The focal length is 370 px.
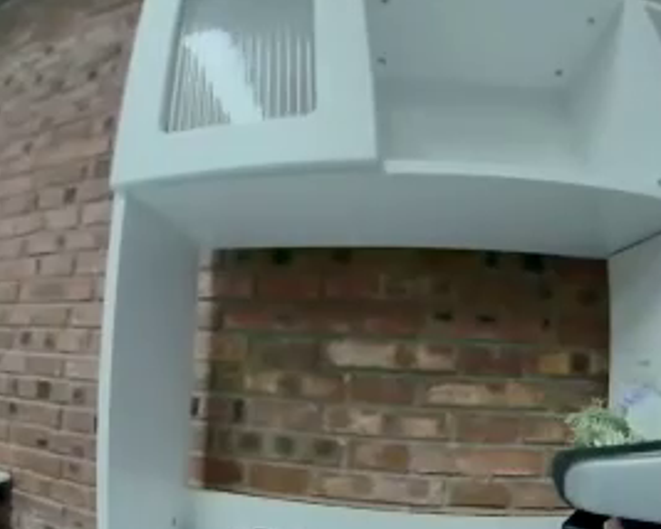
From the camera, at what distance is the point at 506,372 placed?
2.020 feet

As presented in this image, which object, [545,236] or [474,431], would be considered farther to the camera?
[474,431]

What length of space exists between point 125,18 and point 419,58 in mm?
800

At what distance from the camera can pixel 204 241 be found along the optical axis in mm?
585

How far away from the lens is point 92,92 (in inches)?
32.11

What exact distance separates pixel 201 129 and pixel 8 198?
77.3cm

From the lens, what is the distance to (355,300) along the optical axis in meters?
0.65

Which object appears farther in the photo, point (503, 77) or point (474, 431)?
point (503, 77)

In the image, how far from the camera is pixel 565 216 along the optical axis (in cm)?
45.8

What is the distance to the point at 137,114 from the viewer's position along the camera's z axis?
1.324 ft

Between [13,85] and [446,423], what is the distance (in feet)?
4.68

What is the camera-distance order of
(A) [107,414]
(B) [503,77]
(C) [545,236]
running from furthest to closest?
1. (B) [503,77]
2. (C) [545,236]
3. (A) [107,414]

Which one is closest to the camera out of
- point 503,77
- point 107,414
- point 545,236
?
point 107,414

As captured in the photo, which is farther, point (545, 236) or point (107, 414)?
point (545, 236)

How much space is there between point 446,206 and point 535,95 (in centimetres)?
40.8

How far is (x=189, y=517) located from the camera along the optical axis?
0.49 metres

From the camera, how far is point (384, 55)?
62.6cm

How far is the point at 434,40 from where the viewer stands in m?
0.59

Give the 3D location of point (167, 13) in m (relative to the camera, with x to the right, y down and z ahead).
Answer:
(-0.196, -0.348, 0.444)

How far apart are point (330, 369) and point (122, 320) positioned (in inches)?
14.37

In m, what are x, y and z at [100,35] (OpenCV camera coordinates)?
(-0.584, -0.671, 0.870)

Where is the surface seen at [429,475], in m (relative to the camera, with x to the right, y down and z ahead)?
(0.182, 0.345, 0.574)

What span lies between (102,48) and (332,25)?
80.5cm
